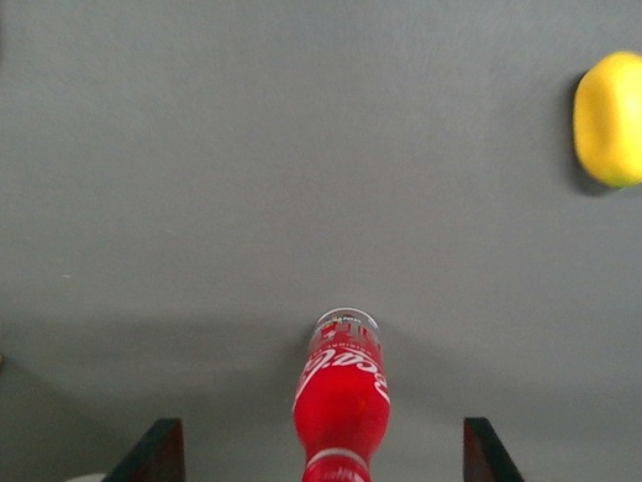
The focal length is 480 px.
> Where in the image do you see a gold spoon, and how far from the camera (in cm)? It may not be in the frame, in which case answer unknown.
unknown
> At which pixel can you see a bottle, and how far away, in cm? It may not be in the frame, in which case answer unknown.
column 342, row 423, 19 cm
